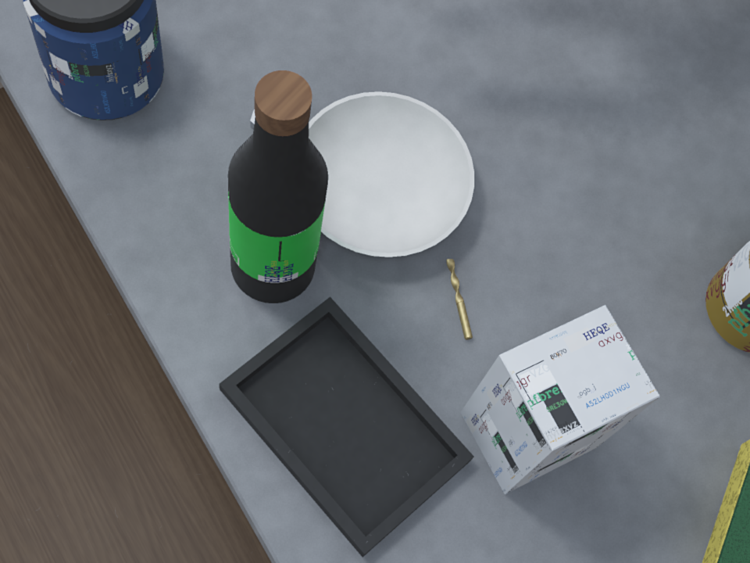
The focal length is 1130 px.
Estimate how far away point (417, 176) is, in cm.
83.8
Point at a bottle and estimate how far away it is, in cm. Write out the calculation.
Position in the image: (276, 194)
Edge pixels: (228, 186), (326, 186)
Size in the image = 326 - 228 = 98 px
Real size ≈ 5.8 cm
Depth = focal length · real size / size in the image = 1130 · 5.8 / 98 = 66.9 cm
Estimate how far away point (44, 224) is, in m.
1.634
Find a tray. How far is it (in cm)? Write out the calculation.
Position in the image: (345, 424)
Edge pixels: (272, 342), (418, 507)
Size in the image = √((418 - 272)² + (507 - 342)²) = 220 px
Real size ≈ 14.7 cm
Depth = focal length · real size / size in the image = 1130 · 14.7 / 220 = 75.5 cm
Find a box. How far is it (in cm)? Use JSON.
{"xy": [556, 398], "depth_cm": 65.3}
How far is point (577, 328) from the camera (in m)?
0.670
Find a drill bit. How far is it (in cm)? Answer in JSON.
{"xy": [459, 301], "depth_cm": 80.4}
